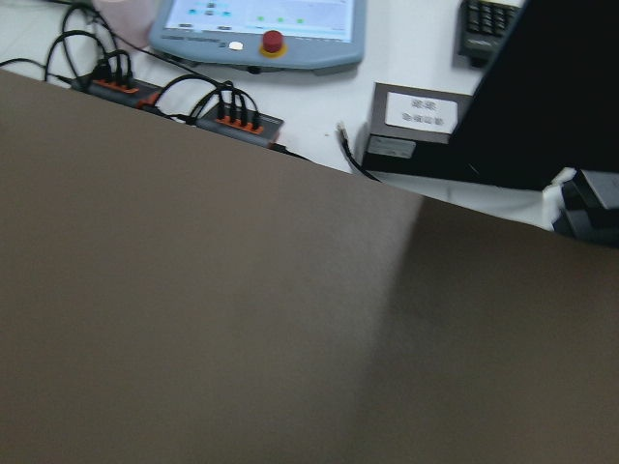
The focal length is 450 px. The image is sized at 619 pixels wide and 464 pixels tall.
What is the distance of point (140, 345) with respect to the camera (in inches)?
13.50

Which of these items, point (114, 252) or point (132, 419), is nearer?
point (132, 419)

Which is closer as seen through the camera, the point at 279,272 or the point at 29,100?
the point at 279,272

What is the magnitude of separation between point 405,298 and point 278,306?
105 mm

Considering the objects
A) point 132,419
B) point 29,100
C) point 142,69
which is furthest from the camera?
point 142,69

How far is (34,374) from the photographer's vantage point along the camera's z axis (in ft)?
1.083

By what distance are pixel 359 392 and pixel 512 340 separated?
5.10 inches

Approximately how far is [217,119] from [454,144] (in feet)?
0.914

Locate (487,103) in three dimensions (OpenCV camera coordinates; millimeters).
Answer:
(136, -97, 343)

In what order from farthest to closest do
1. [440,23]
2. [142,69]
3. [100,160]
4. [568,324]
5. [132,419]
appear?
[440,23], [142,69], [100,160], [568,324], [132,419]

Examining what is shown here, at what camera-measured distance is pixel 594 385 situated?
0.340 metres

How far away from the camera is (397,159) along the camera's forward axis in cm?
52.1

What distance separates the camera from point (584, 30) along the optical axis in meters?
0.278

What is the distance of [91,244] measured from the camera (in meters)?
0.380

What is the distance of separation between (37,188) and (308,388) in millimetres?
299

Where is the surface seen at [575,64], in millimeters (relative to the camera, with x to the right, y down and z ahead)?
(179, -112, 301)

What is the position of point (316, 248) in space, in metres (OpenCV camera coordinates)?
(0.005, 0.016, 0.385)

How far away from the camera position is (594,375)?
34.3 cm

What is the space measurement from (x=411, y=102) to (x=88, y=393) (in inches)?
16.81

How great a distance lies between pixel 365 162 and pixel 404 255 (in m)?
0.182

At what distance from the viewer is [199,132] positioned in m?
0.439

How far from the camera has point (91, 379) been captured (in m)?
0.330

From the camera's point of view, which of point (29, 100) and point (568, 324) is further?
point (29, 100)
